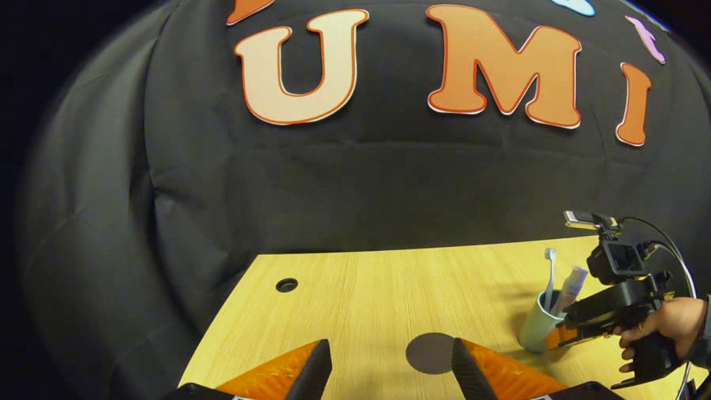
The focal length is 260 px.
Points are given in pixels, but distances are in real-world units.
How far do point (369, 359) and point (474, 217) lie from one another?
440mm

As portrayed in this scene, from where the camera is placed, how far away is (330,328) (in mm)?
368

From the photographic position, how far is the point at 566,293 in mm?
224

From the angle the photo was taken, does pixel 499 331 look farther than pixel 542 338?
Yes

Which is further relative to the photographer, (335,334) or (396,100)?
(396,100)

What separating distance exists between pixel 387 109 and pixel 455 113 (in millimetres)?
139

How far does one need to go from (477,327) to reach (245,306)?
1.461ft

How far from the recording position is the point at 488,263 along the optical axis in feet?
1.675

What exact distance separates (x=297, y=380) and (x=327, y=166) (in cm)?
48.2

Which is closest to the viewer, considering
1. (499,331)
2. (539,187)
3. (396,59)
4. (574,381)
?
(574,381)

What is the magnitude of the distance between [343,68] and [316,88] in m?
0.070

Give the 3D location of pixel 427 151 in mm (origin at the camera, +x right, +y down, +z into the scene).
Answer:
(146, -118, 501)

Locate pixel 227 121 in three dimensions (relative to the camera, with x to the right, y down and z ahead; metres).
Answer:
(-0.300, -0.214, 0.503)

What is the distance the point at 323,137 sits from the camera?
507 millimetres

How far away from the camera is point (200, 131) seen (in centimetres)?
50.6

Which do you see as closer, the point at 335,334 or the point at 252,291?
the point at 335,334

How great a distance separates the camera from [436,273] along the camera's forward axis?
1.634 ft

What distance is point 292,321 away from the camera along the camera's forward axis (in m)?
0.390

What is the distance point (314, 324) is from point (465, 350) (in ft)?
1.109

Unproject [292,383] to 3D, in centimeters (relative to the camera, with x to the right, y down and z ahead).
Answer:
(-3.4, 9.4, 8.3)

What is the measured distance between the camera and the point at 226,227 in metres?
0.603

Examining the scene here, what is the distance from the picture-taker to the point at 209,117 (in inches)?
19.48

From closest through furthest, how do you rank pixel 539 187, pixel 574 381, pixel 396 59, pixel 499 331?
pixel 574 381
pixel 499 331
pixel 396 59
pixel 539 187
